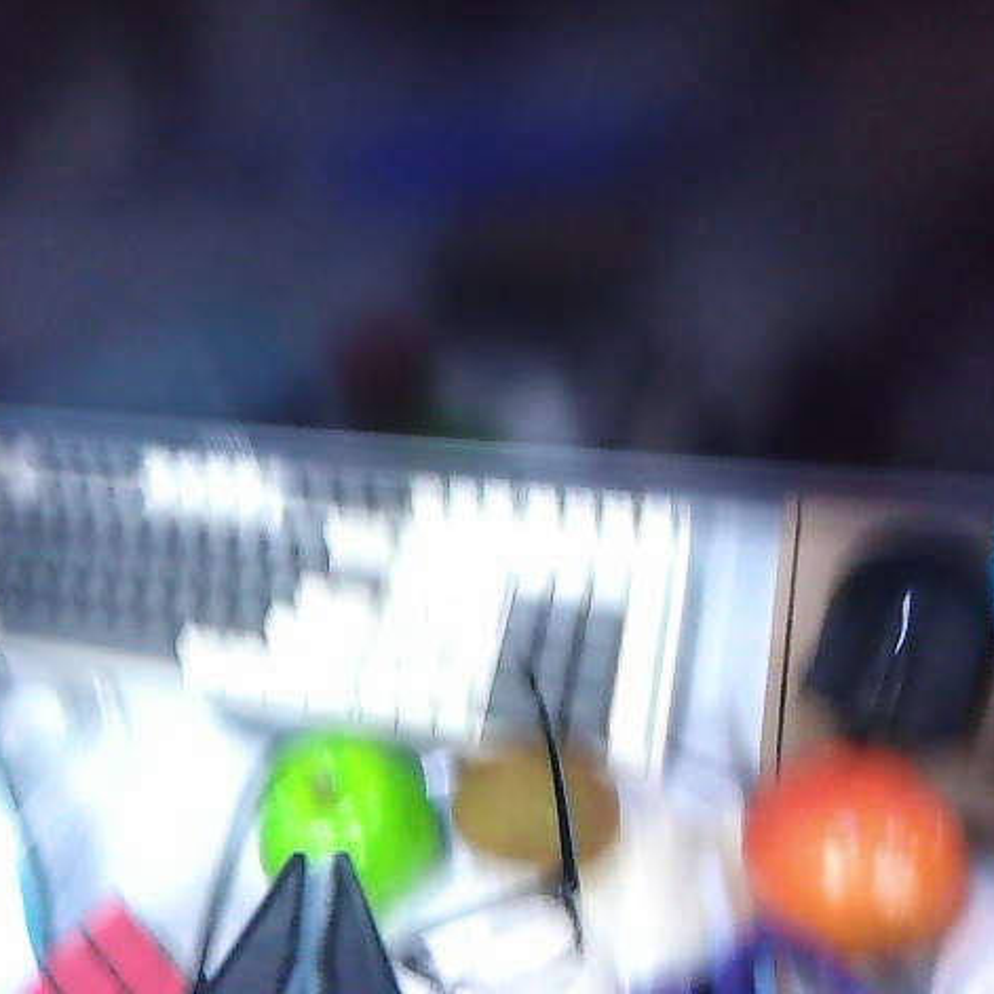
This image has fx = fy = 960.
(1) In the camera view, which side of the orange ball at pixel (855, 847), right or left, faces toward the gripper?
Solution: Left.
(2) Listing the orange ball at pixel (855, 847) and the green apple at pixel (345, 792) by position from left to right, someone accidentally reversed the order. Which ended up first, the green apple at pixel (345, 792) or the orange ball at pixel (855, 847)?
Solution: The orange ball.
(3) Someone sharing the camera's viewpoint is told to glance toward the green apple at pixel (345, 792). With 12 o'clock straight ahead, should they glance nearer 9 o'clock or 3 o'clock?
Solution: 9 o'clock.
